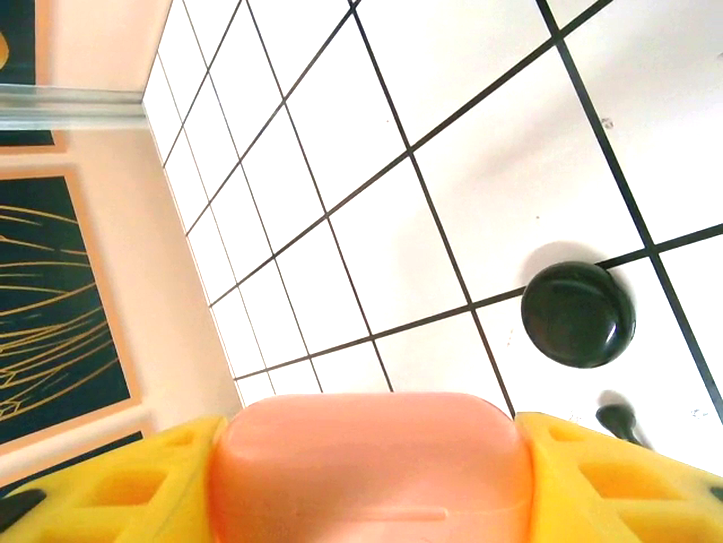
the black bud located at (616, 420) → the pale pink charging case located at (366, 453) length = 178 millimetres.
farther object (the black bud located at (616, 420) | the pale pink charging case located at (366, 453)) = The black bud.
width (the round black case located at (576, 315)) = 48 millimetres.
